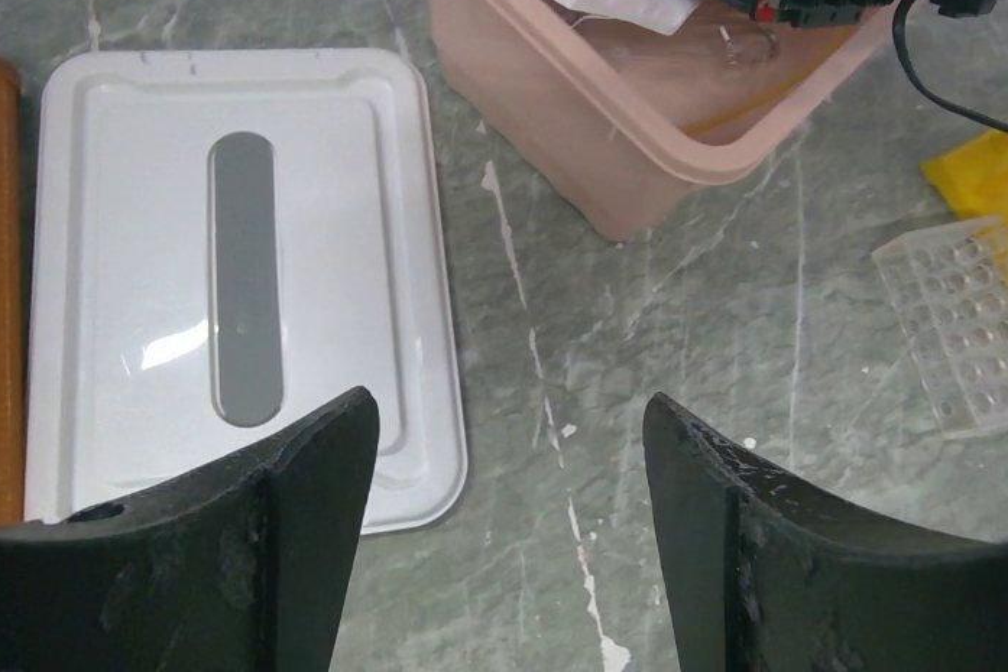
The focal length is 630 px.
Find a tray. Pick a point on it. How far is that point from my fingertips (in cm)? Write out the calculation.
Where the fingertips would meet: at (509, 402), depth ≈ 14.9 cm
Tray: at (112, 239), depth ≈ 33.4 cm
Ahead = object depth - fingertip depth = 33.4 - 14.9 = 18.5 cm
Right of the fingertips ≈ -22.2 cm
Down from the fingertips ≈ -6.6 cm
Straight-line distance = √(ahead² + right² + down²) = √(18.5² + (-22.2)² + (-6.6)²) = 29.6 cm
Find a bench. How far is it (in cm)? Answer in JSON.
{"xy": [733, 311], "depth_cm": 39.9}
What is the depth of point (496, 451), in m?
0.353
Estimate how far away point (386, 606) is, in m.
0.323
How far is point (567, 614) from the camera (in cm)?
33.6
